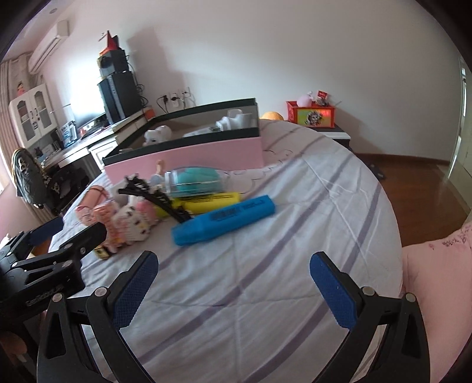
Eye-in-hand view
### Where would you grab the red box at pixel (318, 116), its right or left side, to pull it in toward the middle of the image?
Left.

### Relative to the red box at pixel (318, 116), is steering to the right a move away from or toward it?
Toward.

